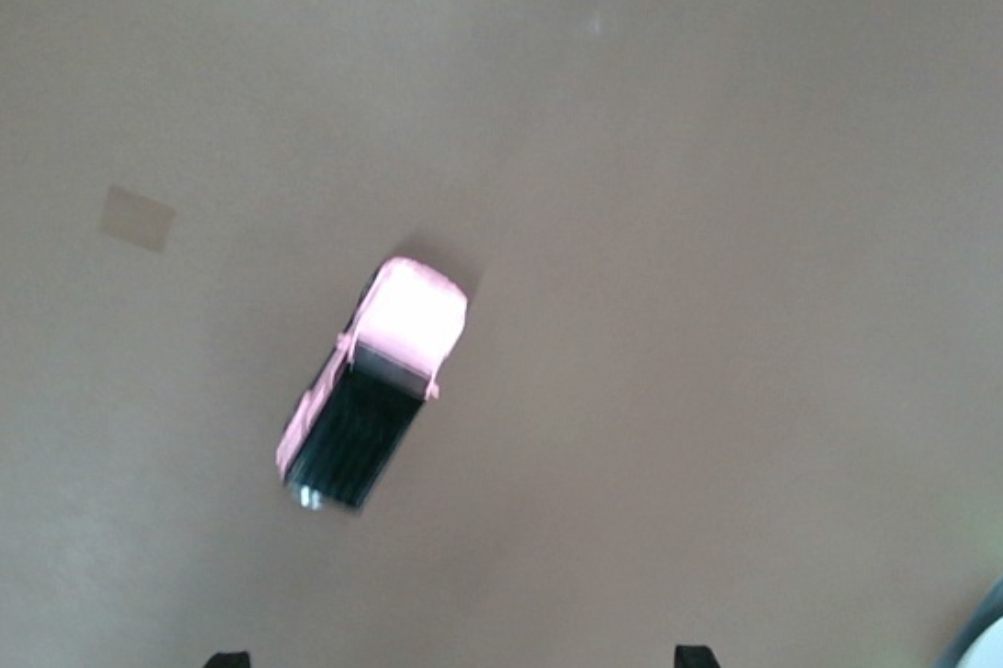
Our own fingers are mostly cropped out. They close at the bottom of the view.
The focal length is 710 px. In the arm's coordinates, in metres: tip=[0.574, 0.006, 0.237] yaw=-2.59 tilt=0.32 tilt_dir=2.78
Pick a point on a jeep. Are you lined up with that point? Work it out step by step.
Jeep: at (373, 404)
Where the gripper would land: (409, 392)
Error right in the image ≈ -0.017 m
Error up in the image ≈ -0.005 m
Image right, in the arm's axes = (cos(yaw), sin(yaw)) = (cos(-2.59), sin(-2.59)) = (-0.852, -0.524)
Image up, in the arm's axes = (-sin(yaw), cos(yaw)) = (0.524, -0.852)
Move = error right × image right + error up × image up = -0.017 × (-0.852, -0.524) + (-0.005) × (0.524, -0.852) = (0.012, 0.013) m
Goal = tip + move = (0.574, 0.006) + (0.012, 0.013) = (0.586, 0.019) m
Distance to move = √(0.012² + 0.013²) = 0.018 m
Lined up (within 0.02 m)? 0.018 < 0.02, so yes
